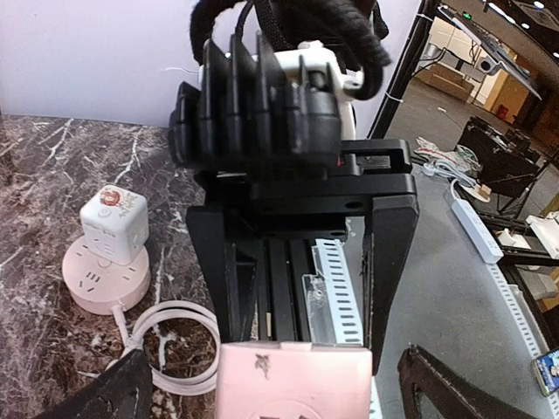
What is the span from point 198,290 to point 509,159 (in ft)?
11.549

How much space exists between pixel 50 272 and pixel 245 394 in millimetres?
312

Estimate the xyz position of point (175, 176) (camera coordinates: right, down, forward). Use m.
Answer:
(-0.158, -0.055, 0.467)

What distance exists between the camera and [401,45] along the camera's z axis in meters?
0.542

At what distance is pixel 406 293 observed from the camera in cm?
38.9

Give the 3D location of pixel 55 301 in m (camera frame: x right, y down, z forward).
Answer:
(-0.238, 0.100, 0.259)

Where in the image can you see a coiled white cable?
(179, 345)

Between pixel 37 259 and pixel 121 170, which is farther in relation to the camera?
pixel 121 170

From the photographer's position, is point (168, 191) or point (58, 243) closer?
point (58, 243)

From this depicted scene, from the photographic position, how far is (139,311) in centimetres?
28.6

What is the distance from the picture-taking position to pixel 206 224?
12.8cm

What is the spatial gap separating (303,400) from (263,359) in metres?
0.022

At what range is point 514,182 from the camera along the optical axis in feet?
8.462

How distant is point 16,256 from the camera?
0.278 m

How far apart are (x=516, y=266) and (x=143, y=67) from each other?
0.943 metres

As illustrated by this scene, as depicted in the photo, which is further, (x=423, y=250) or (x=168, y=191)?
(x=423, y=250)

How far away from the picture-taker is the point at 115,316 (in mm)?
258

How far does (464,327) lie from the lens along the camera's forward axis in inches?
14.19
